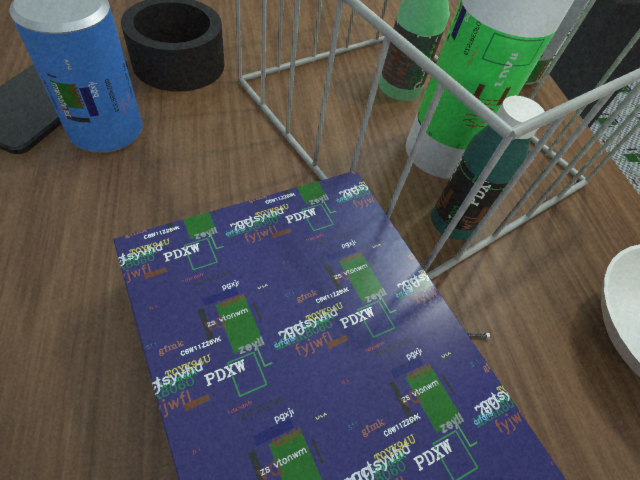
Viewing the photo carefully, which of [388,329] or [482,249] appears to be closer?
[388,329]

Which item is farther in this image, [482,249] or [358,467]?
[482,249]

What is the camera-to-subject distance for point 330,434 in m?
0.23

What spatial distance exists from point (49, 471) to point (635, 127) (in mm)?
521

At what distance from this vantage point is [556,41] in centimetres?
48.8

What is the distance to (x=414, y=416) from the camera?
0.24 metres

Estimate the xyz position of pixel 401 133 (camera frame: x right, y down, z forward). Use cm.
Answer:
(8.8, -11.5, 46.1)

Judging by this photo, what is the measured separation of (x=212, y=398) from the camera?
0.23 m

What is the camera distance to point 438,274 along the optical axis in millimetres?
358

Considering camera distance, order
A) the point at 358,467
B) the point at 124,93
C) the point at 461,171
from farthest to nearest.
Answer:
1. the point at 124,93
2. the point at 461,171
3. the point at 358,467

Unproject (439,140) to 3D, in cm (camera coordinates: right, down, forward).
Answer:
(11.1, -9.2, 39.7)

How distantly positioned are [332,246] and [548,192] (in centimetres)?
21.2

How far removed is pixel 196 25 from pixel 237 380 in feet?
1.35

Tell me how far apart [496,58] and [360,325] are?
0.741ft

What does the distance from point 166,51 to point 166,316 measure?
286mm

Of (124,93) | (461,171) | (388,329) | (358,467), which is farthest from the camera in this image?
(124,93)

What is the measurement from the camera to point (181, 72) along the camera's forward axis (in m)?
0.44

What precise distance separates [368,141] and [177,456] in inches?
13.27

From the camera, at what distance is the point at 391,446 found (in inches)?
9.03

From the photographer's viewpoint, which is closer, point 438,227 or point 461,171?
point 461,171

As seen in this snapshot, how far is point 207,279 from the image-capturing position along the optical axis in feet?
0.89

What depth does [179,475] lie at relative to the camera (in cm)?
21.0

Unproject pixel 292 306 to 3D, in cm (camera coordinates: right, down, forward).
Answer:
(-1.7, 4.2, 26.8)
